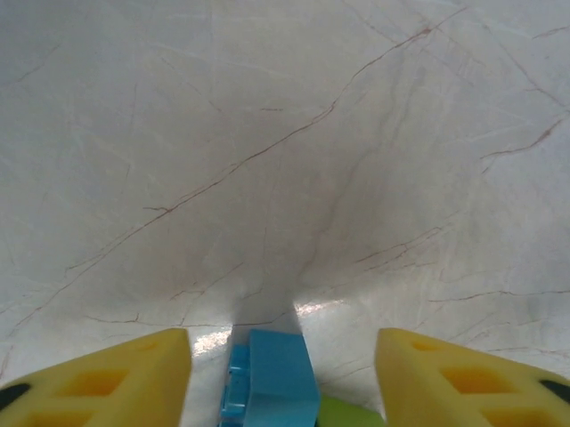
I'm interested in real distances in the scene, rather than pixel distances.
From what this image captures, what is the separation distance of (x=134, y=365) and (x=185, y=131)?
2.57 inches

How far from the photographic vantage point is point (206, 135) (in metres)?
0.105

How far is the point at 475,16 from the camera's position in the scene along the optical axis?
0.346 feet

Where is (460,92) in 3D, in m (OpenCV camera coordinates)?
(0.057, -0.039, 0.110)

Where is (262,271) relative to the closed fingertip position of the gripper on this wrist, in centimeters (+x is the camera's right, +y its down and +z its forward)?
(-0.7, -1.6, 2.3)

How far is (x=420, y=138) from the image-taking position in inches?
4.40

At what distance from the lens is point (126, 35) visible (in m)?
0.097

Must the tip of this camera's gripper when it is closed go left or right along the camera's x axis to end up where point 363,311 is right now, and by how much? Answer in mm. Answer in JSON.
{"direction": "right", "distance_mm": 29}

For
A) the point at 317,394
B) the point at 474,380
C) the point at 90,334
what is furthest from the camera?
the point at 90,334

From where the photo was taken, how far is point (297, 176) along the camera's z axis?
11.1 centimetres

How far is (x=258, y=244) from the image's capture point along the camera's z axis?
0.114 metres

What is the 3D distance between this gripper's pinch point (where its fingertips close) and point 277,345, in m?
0.021

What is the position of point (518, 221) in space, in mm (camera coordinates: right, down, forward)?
(84, 3, 121)

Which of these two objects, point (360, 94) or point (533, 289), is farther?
point (533, 289)

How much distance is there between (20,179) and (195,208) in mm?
52

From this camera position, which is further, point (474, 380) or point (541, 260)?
point (541, 260)

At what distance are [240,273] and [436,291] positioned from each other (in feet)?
0.229

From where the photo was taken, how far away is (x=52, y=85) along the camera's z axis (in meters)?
0.098

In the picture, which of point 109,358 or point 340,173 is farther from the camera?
point 340,173

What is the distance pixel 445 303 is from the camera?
12.5cm

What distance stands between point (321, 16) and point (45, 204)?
10.0 centimetres

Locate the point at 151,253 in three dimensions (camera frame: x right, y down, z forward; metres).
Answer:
(-0.041, 0.013, 0.111)

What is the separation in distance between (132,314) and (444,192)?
4.39 inches

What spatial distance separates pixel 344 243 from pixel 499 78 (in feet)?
0.236

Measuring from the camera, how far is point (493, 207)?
11.9 cm

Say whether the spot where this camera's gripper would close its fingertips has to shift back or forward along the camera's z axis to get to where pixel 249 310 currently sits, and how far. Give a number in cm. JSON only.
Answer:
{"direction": "forward", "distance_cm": 2.6}

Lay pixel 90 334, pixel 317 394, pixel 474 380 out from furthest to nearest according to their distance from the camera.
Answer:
pixel 90 334, pixel 317 394, pixel 474 380
